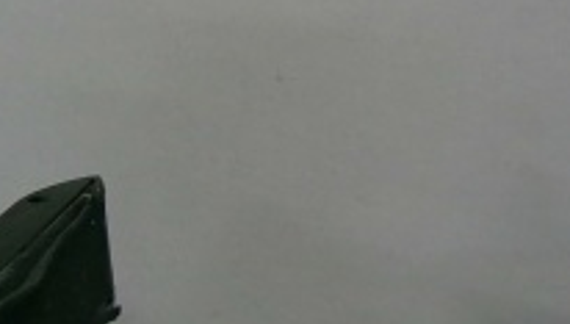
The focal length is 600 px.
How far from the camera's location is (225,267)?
13.3 centimetres

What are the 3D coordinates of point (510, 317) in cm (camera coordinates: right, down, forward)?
(4.9, 3.3, 12.7)

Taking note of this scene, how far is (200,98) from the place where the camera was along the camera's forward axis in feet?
0.506

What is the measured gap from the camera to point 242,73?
0.158 metres

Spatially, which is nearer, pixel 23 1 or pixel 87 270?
pixel 87 270

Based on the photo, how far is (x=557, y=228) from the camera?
0.447ft

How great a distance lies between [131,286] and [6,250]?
61mm

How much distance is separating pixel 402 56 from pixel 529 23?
0.126ft

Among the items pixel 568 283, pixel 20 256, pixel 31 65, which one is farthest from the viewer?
pixel 31 65

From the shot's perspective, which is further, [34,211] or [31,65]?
[31,65]

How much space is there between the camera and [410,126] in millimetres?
150

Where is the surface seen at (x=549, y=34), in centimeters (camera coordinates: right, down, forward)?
(7.3, -3.5, 16.2)

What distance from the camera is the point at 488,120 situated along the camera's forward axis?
0.150 metres

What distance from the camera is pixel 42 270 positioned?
0.072m

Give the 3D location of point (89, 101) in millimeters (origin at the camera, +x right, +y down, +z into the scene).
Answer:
(-49, -15, 154)

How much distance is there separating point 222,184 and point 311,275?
0.030 m

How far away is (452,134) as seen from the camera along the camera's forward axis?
0.486ft

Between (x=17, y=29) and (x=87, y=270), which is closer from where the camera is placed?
(x=87, y=270)

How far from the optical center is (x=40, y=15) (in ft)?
0.551

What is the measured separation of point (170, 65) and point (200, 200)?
4.1 centimetres

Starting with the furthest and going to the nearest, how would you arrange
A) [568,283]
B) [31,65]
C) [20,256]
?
[31,65]
[568,283]
[20,256]

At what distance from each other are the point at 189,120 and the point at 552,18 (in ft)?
0.340

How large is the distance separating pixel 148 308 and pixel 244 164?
4.0 cm
